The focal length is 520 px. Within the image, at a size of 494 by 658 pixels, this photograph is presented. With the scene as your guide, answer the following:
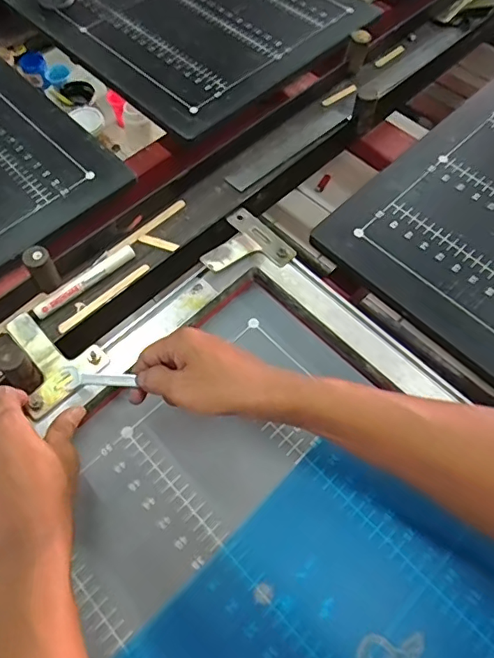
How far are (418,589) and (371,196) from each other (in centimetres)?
39.6

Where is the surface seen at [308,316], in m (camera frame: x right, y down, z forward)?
(0.058, -0.013, 0.506)

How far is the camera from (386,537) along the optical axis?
0.439 meters

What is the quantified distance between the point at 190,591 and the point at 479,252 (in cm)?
44.2

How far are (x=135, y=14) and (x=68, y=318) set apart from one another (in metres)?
0.554

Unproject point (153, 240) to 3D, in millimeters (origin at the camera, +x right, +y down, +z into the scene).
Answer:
(-103, -98, 561)

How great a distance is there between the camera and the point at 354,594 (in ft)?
1.383

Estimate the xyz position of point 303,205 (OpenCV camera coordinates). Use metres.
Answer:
(0.189, -0.419, 1.743)

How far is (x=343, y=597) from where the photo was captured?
42.1 centimetres

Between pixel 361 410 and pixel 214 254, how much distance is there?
21.7 cm

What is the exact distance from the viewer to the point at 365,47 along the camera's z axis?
0.654 metres

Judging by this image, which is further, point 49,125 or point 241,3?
point 241,3

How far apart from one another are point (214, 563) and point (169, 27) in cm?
73.0

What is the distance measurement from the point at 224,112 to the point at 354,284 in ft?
0.989

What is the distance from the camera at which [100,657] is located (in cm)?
39.4

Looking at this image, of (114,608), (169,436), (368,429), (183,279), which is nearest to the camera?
(368,429)

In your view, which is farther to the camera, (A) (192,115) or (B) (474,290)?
(A) (192,115)

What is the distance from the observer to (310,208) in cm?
173.5

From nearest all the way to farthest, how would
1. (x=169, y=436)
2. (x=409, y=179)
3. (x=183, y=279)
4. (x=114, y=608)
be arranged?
(x=114, y=608) → (x=169, y=436) → (x=183, y=279) → (x=409, y=179)

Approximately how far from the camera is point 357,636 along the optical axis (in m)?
0.409

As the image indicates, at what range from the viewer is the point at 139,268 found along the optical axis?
0.545 metres

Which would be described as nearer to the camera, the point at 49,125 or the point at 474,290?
the point at 474,290

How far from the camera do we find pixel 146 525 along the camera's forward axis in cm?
43.5
